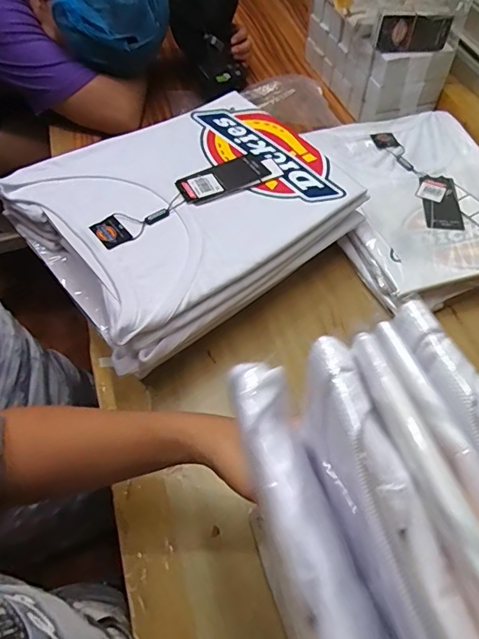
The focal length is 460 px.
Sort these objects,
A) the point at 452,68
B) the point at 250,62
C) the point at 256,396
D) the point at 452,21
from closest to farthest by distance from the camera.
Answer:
the point at 256,396, the point at 452,21, the point at 452,68, the point at 250,62

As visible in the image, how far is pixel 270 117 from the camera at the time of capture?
2.058ft

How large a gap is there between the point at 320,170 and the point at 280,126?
0.315 ft

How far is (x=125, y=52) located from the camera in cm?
68.9

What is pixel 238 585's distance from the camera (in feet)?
1.399

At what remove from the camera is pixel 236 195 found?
54.1 centimetres

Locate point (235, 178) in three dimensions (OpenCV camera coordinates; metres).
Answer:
(-0.004, -0.174, 0.555)

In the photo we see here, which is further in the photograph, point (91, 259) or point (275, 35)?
point (275, 35)

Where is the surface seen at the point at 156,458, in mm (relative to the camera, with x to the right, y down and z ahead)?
(-59, 99, 347)

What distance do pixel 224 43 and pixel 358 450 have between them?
79.5cm

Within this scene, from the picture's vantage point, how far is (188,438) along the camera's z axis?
1.079 feet

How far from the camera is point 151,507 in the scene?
1.509 feet

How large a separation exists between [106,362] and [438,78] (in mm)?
665

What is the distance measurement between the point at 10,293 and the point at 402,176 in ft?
4.270

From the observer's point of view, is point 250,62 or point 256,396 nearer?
point 256,396

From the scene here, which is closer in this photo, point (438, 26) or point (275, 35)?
point (438, 26)

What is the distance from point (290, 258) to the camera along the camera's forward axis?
0.528 metres

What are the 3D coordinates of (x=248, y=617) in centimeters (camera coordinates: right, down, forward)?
(0.9, 25.3, 41.6)

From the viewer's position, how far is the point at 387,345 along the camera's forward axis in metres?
0.184

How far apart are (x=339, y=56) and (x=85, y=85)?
1.429 feet

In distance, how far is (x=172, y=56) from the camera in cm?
79.6

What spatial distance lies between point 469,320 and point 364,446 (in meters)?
0.480

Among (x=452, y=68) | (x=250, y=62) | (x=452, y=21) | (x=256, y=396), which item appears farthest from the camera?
(x=250, y=62)
